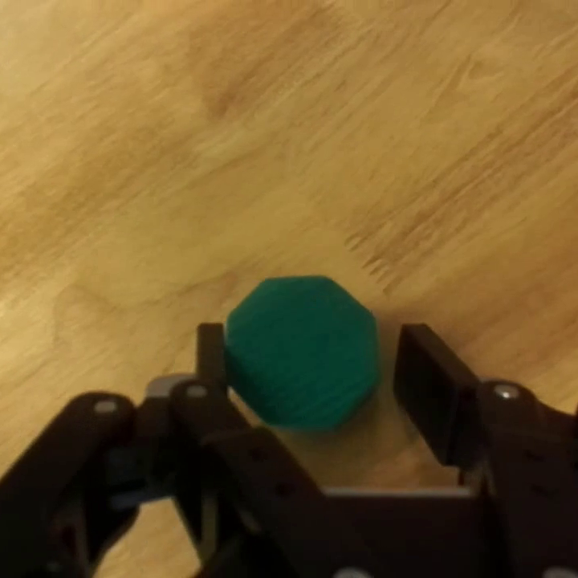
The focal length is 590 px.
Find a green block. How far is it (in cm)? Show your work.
Location: (302, 342)
Edges: (299, 277), (306, 429)
Apparent size = sqrt((306 - 299)^2 + (429 - 277)^2) = 152 px
Physical size ≈ 4.1 cm
Distance from the camera = focal length * physical size / apparent size = 590 * 4.1 / 152 = 15.9 cm
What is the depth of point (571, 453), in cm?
11.4
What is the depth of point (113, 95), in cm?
22.3
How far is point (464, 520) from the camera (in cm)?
9.0
